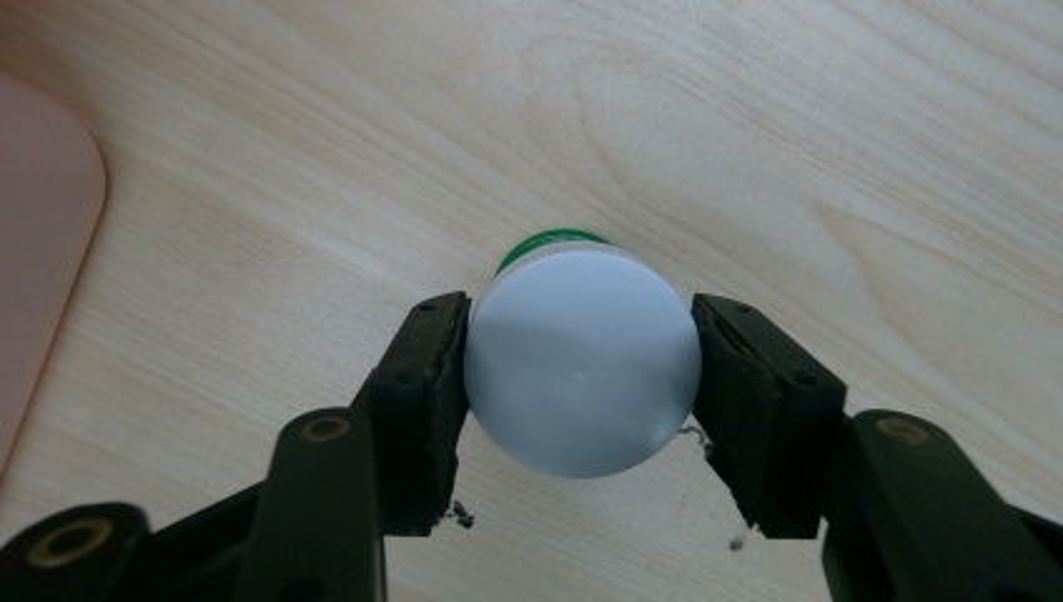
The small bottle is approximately 37 mm in width.
